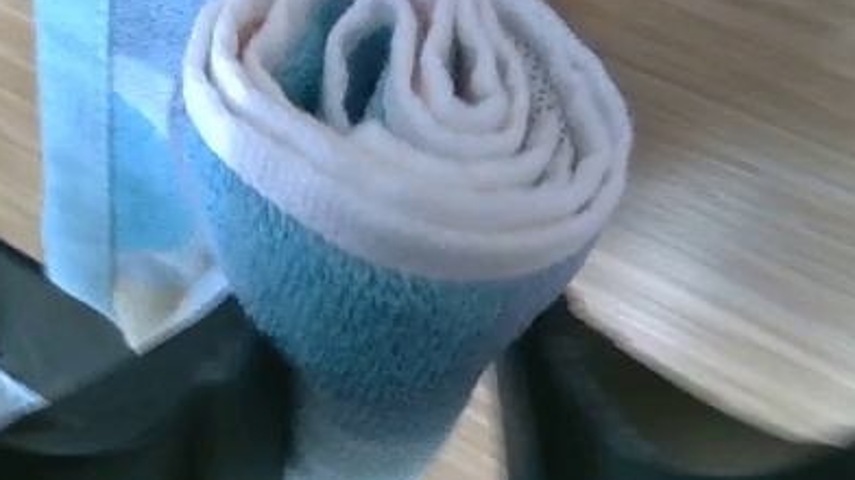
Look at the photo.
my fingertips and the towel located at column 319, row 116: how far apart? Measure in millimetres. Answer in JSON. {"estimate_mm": 52}
